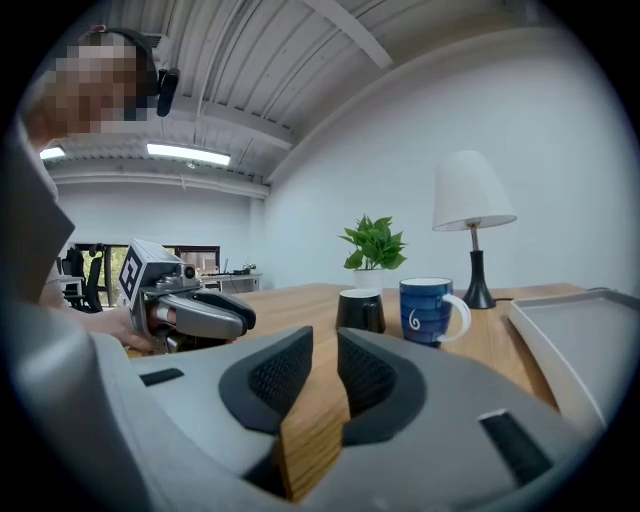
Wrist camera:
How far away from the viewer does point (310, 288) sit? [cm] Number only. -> 75.2
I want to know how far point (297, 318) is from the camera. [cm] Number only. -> 33.0
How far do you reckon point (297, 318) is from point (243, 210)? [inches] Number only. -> 124.8
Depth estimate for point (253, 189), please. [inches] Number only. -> 103.9
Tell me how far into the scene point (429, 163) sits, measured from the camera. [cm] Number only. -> 84.2
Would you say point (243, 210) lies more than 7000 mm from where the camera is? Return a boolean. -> false
